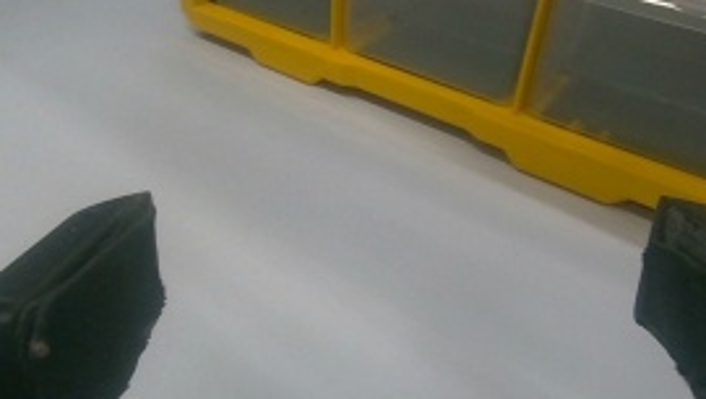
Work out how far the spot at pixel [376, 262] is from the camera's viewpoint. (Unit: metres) 0.243 m
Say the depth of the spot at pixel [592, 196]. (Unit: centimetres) 28.1 cm
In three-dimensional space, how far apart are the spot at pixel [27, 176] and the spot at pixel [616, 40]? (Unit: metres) 0.288 m
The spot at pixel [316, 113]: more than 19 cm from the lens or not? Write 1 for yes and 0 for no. 1
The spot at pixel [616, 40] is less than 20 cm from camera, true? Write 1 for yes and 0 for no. 0
